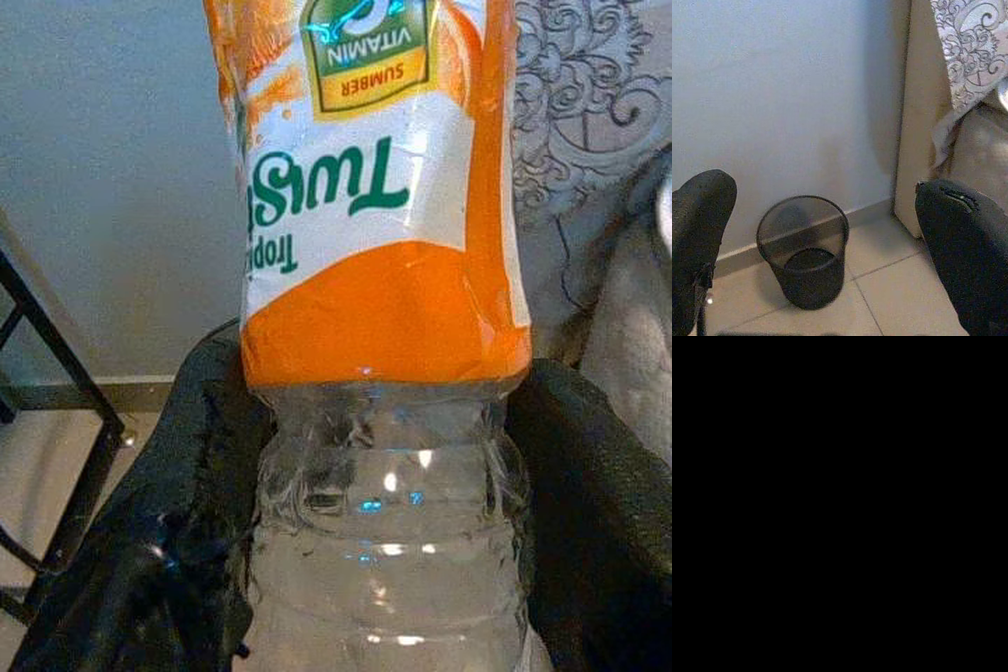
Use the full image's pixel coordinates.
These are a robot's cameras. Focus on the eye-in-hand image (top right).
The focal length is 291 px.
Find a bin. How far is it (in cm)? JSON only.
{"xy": [803, 251], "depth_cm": 94.6}
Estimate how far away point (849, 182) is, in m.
0.895
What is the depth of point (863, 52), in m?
0.689
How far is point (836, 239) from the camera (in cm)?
92.6
